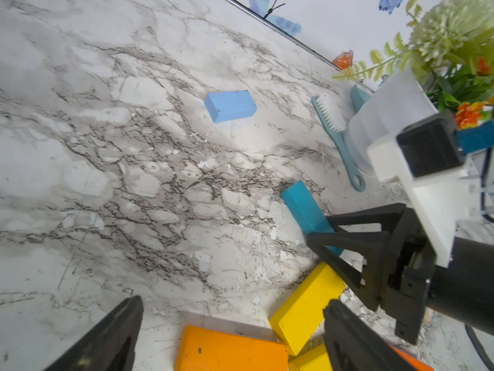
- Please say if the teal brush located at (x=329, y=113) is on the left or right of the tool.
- Right
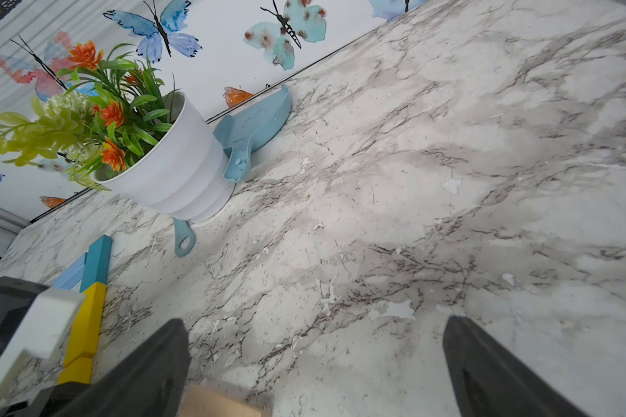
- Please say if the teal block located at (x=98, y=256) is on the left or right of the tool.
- Left
